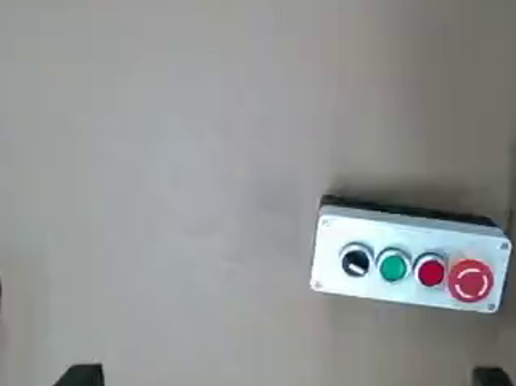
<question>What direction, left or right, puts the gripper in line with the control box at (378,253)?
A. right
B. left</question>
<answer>A</answer>
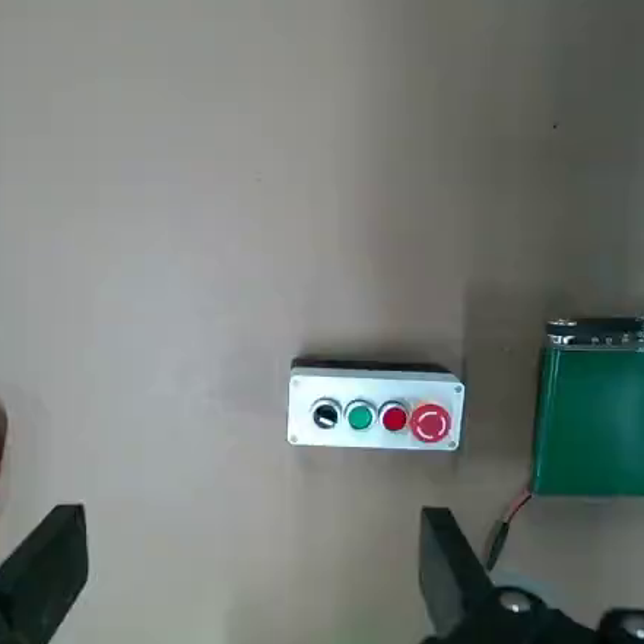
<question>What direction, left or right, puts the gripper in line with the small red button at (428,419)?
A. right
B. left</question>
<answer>A</answer>
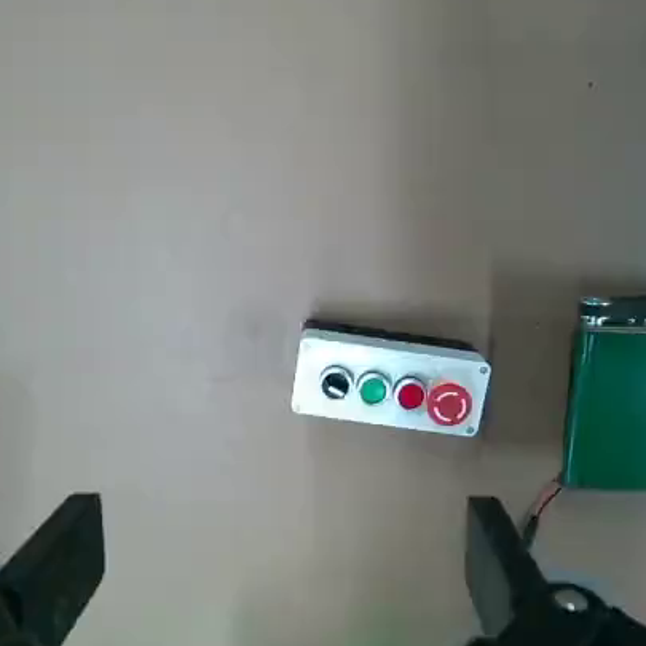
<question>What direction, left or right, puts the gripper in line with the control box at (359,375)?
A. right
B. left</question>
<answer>A</answer>
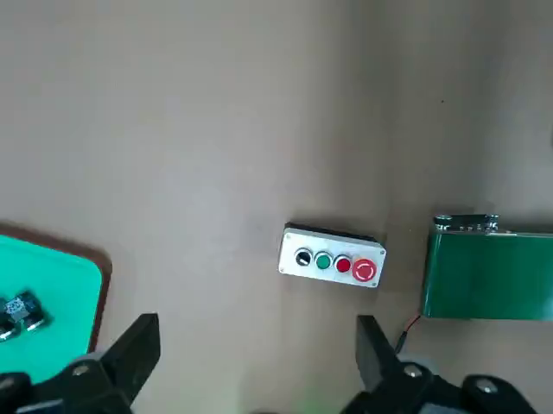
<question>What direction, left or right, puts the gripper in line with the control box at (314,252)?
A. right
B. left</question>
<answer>A</answer>
